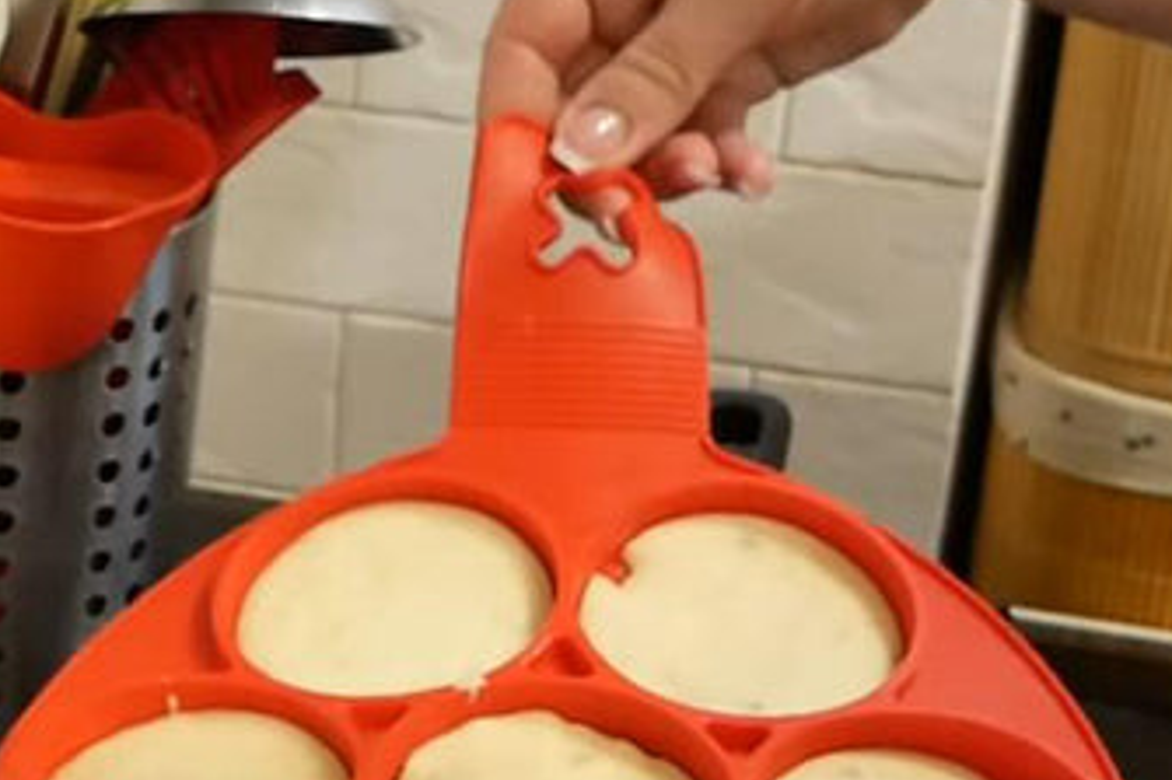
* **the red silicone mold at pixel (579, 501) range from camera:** 96 cm
